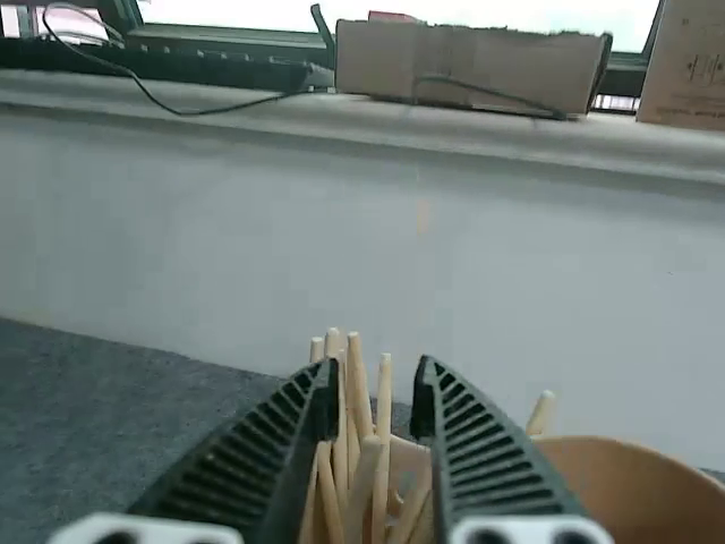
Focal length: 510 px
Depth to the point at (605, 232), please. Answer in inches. 14.9in.
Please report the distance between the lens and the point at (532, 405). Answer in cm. 44.7cm.
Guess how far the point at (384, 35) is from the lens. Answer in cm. 34.9cm.
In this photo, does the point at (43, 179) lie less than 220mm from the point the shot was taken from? No.
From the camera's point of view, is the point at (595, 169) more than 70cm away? No.
